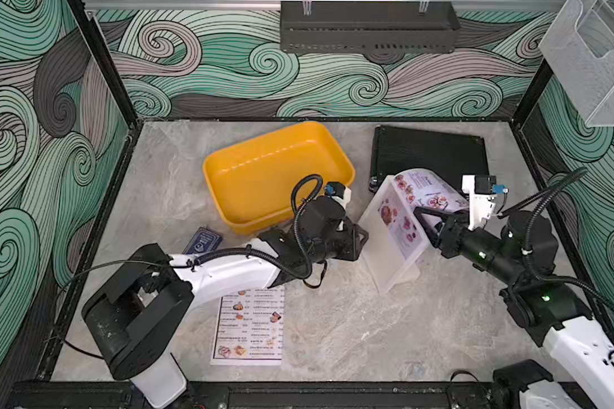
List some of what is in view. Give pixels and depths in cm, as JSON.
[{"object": "dim sum menu sheet", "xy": [250, 323], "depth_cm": 85.2}, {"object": "blue playing card box", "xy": [204, 240], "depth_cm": 95.5}, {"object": "black base mounting rail", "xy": [36, 400], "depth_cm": 77.6}]
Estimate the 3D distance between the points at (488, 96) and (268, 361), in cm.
95.1
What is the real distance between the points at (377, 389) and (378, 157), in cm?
53.0
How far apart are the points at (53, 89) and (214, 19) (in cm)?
40.3
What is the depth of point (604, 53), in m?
0.793
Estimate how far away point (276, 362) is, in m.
0.802
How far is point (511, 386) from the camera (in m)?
0.648
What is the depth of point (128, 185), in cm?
108.4
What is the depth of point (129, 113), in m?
1.227
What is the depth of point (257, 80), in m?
1.176
